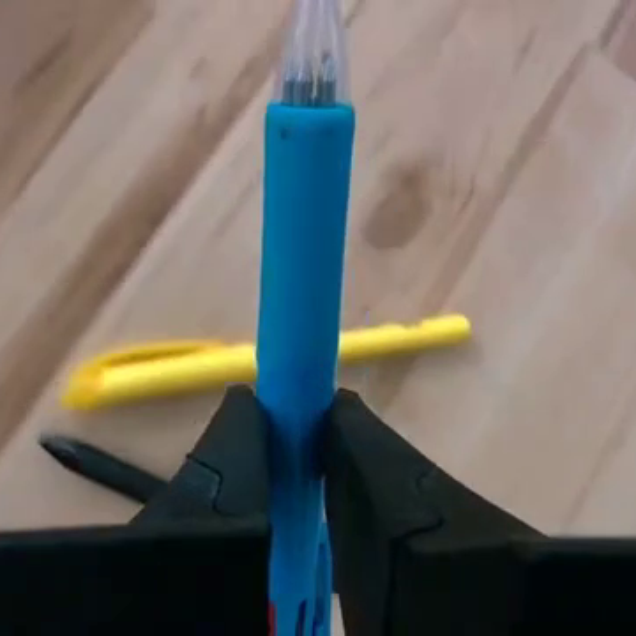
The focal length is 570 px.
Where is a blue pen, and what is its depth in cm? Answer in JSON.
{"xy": [304, 265], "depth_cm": 8.6}
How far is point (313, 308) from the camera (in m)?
0.088
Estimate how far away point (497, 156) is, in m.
0.214
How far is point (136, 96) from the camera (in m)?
0.197
